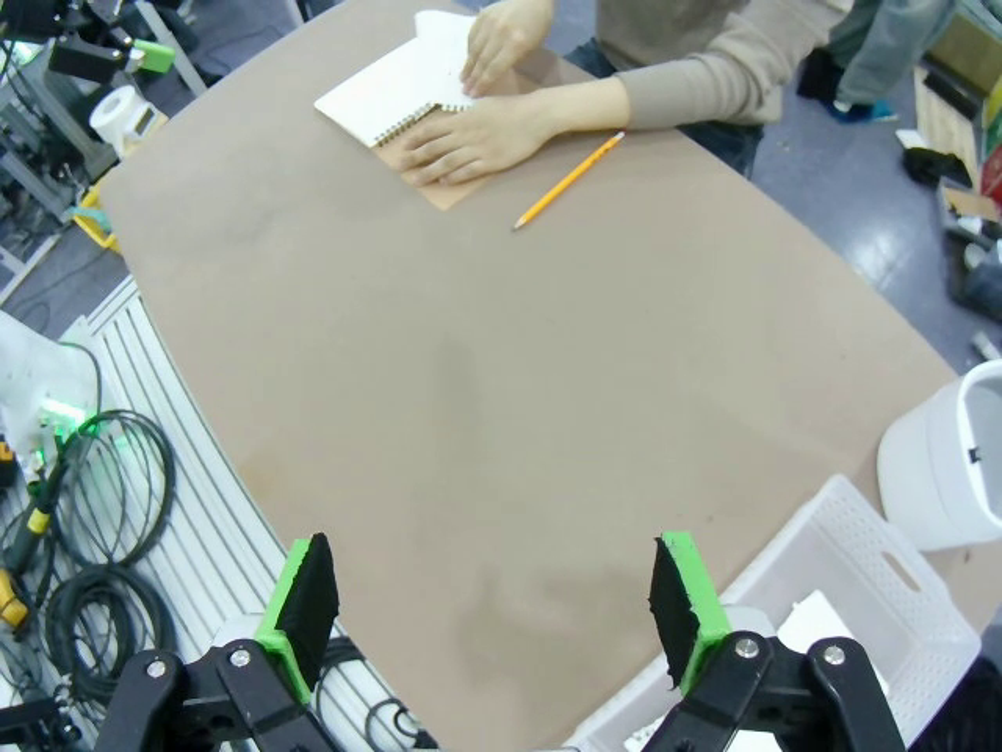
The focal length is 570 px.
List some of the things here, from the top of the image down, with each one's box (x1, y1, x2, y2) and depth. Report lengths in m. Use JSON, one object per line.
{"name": "white paper", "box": [415, 11, 474, 108], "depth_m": 0.683}
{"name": "white paper", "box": [315, 39, 427, 147], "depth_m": 0.648}
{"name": "white paper", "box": [896, 128, 928, 149], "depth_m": 1.626}
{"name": "white bucket", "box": [878, 360, 1002, 550], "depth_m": 0.332}
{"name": "white plastic basket", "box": [570, 476, 980, 752], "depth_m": 0.382}
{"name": "white paper", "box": [777, 591, 888, 696], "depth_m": 0.400}

